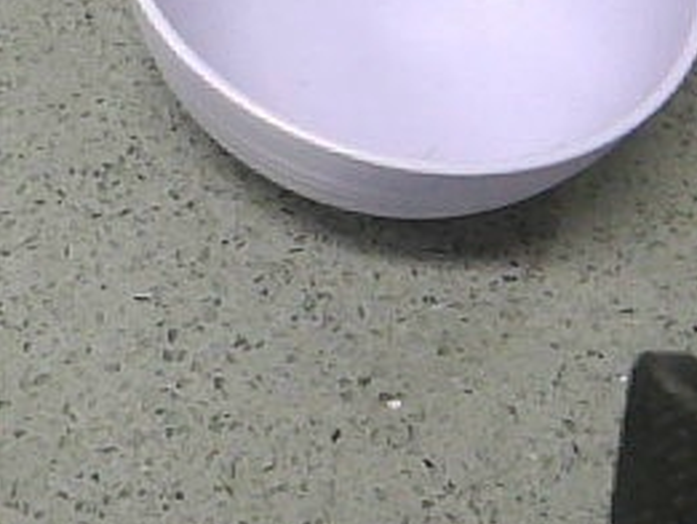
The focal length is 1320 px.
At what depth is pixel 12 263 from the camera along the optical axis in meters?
0.298

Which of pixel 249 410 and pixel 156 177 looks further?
pixel 156 177

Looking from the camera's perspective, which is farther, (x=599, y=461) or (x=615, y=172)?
(x=615, y=172)

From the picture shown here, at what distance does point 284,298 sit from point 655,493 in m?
0.196

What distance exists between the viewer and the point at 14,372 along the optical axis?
28.5cm

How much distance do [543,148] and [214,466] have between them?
4.24 inches

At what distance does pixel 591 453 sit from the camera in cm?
30.1

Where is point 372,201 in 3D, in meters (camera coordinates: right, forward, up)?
(0.005, 0.281, 0.013)

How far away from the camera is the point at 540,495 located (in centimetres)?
29.4

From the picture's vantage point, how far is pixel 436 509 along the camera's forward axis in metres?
0.288

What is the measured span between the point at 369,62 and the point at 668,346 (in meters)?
0.100

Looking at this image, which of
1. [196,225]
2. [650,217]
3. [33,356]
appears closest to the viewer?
[33,356]

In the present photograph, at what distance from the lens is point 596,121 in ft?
0.982

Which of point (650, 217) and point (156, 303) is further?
point (650, 217)

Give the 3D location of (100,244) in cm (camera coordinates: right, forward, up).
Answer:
(-5.7, 30.4, 0.4)

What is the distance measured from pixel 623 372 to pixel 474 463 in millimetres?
44

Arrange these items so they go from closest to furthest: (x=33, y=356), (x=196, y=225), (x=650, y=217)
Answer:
(x=33, y=356)
(x=196, y=225)
(x=650, y=217)

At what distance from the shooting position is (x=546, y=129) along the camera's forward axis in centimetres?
32.1

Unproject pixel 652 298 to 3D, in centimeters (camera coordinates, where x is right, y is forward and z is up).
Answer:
(7.3, 32.4, -0.8)

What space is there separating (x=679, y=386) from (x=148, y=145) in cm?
22.4

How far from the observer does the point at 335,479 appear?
28.7 centimetres

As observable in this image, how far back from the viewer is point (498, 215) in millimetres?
327

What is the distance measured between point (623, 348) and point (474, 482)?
0.168 feet
